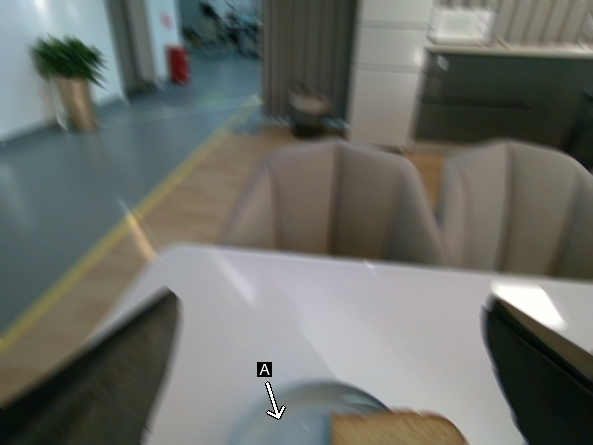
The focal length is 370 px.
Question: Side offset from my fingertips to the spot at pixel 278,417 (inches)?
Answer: left by 1.1 inches

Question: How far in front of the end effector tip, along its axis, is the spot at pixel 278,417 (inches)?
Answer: 7.1 inches

